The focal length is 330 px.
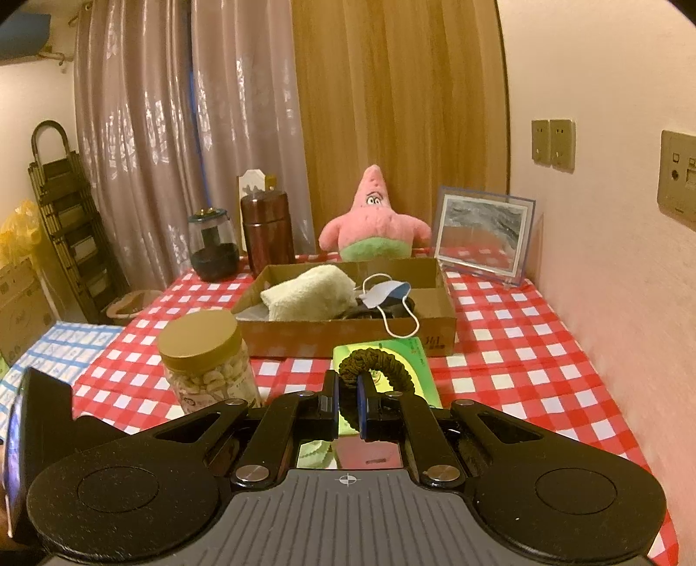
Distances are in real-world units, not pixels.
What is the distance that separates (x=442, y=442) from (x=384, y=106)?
76.1 cm

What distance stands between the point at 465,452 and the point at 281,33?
1.822 m

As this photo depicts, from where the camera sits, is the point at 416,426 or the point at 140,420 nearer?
the point at 416,426

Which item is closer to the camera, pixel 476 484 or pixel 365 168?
pixel 476 484

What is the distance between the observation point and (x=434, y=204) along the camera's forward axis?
0.760 metres

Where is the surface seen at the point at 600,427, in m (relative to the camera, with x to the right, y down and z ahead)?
(0.300, 0.150, 0.277)

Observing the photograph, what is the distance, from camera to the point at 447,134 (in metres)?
0.671

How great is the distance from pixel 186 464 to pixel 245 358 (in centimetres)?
28.2

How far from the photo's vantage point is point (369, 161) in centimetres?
72.6

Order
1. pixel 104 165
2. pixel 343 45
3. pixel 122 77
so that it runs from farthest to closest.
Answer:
pixel 104 165
pixel 122 77
pixel 343 45

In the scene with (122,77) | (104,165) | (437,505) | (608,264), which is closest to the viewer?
(437,505)

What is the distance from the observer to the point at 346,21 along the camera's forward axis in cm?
55.2

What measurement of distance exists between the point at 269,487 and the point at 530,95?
74.3cm

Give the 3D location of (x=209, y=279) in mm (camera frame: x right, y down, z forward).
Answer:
(-338, -51, 742)

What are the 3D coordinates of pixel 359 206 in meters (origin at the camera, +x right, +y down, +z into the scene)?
(0.025, -0.210, 0.703)

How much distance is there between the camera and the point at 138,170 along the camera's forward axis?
1.575m

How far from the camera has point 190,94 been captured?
1.384 metres

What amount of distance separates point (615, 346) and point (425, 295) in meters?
0.354

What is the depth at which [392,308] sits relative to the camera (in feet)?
1.445

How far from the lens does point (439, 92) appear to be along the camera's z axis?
62.3cm

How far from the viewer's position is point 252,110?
4.610ft

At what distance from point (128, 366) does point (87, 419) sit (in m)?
0.350
